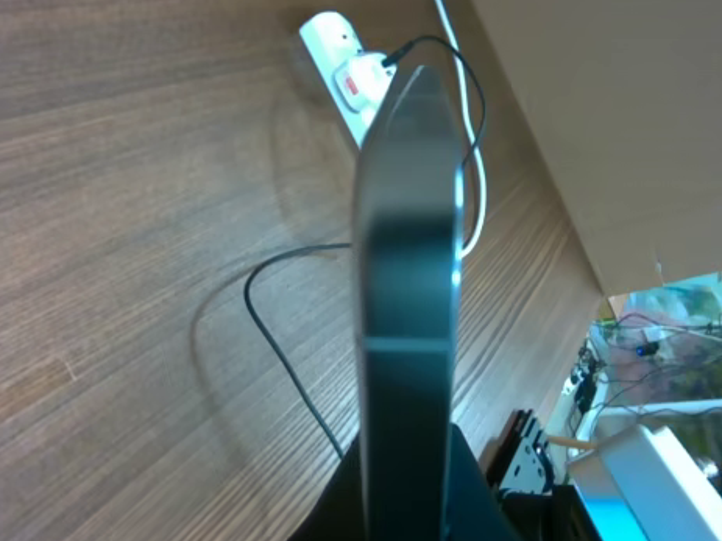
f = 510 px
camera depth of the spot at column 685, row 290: 84.4 in.
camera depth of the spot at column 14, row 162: 13.3 in.
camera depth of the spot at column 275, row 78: 19.5 in.
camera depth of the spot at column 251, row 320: 16.5 in.
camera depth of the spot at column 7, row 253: 12.8 in.
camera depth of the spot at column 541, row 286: 29.4 in.
